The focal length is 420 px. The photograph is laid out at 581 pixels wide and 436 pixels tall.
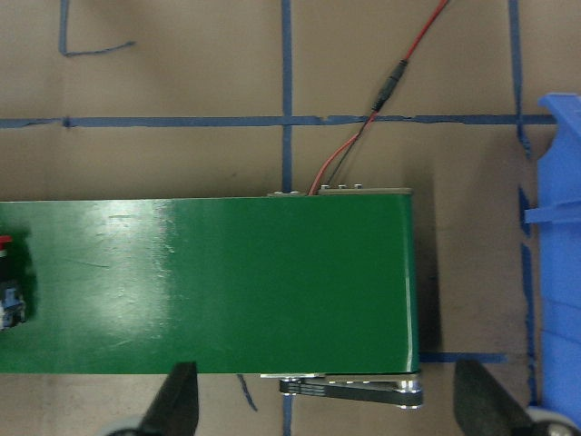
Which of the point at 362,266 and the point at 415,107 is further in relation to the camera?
the point at 415,107

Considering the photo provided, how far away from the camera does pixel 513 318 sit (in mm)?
417

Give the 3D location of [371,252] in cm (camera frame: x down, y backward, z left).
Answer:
(3.0, -36.0, -6.8)

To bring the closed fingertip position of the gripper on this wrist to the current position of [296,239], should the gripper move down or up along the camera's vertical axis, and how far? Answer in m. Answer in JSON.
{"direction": "up", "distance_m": 0.039}

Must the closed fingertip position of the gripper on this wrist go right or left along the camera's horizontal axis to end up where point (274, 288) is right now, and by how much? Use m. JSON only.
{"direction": "left", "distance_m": 0.027}

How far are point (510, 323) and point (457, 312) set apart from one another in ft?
0.17

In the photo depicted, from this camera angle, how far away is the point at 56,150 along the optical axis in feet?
1.47

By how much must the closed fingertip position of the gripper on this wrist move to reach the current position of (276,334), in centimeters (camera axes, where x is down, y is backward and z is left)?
(4.1, -19.8, 2.5)

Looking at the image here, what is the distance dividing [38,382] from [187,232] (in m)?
0.24

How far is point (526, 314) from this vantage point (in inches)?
16.39

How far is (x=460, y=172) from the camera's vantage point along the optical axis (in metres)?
0.43

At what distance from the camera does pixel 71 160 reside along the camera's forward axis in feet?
1.47

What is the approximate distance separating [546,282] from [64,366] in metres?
0.45

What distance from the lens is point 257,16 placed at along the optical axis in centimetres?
44.8

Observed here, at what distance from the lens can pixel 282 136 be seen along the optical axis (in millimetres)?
439

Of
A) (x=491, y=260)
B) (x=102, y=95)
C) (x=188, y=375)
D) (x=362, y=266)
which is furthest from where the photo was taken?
(x=102, y=95)

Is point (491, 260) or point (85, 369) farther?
point (491, 260)

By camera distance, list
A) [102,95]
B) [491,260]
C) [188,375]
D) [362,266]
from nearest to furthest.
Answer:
[188,375] → [362,266] → [491,260] → [102,95]

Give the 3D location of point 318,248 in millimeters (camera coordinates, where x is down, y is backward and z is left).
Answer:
(26, -362, -22)

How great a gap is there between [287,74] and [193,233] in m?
0.20

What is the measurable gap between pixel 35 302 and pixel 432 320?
1.211ft

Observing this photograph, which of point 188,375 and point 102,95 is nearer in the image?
point 188,375

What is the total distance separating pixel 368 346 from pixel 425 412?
12.6cm

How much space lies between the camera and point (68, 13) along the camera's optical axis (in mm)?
457

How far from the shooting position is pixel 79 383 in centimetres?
43.4

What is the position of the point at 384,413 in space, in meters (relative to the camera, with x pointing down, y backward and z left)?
(0.194, -0.418, -0.091)

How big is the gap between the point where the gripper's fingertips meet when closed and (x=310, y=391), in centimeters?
23.2
